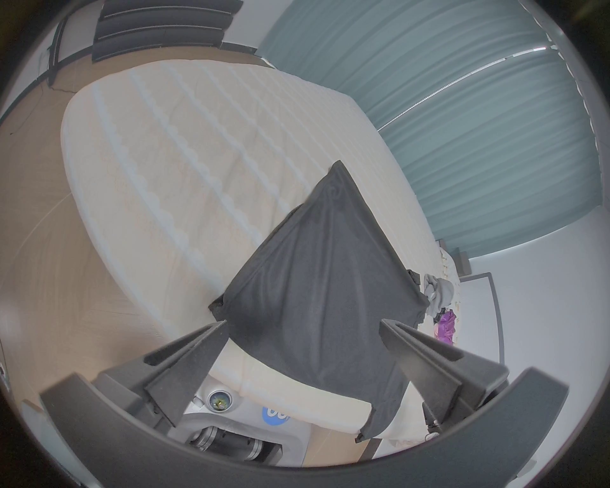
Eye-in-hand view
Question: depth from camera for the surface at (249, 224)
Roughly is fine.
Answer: Roughly 0.21 m.

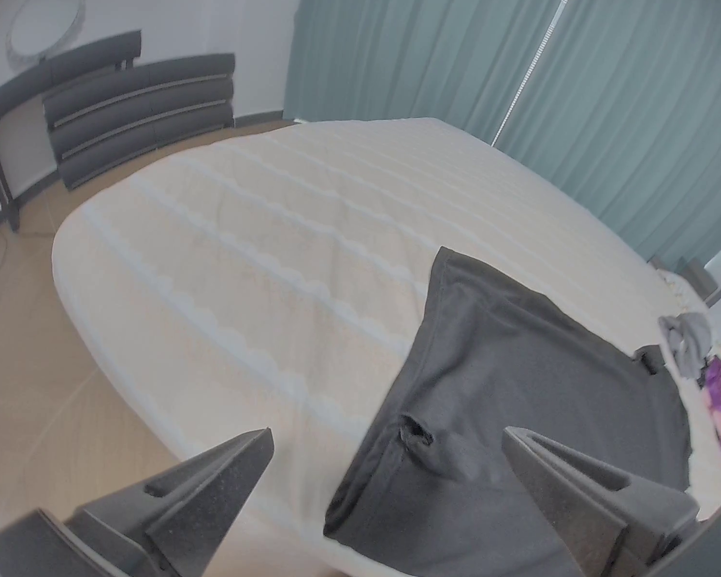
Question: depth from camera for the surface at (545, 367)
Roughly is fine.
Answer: Roughly 0.21 m.

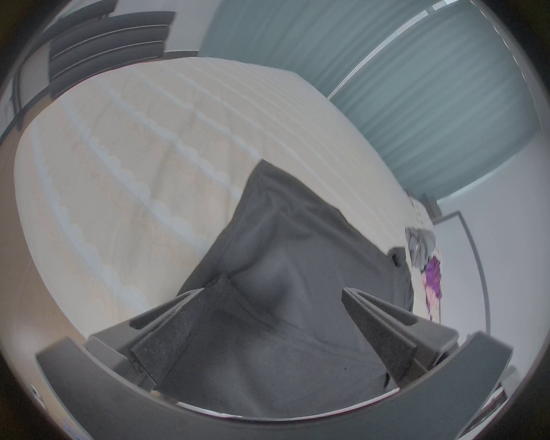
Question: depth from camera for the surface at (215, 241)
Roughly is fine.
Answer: Roughly 0.14 m.

